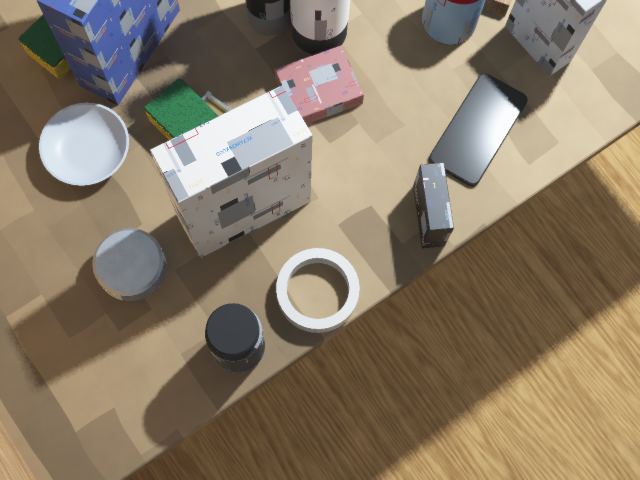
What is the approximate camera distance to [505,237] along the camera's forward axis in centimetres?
186.4

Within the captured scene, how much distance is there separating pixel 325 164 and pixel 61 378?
0.418 metres

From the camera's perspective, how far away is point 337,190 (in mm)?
1182

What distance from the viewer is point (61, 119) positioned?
1.184 m

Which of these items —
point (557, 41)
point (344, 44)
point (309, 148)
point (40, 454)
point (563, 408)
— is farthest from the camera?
point (563, 408)

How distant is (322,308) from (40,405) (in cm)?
35.3

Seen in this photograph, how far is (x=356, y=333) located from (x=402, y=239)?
66.3cm

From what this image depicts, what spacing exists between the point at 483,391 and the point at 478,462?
0.133 meters

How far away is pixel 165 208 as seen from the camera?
46.08 inches

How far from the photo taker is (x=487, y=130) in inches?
47.28

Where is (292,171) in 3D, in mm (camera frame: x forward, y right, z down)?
(1042, -31, -77)

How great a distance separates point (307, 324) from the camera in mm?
1106

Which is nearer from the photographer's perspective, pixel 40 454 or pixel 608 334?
pixel 40 454

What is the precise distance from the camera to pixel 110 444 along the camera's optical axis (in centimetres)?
108.5

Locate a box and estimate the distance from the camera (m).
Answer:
[433, 205], 1.098 m

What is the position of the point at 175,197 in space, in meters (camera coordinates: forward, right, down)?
(0.952, -0.148, -0.044)

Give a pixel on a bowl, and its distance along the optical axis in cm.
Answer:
(84, 144), 118.9 cm

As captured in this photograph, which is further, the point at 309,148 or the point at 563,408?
the point at 563,408

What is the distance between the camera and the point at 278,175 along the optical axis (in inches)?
40.55
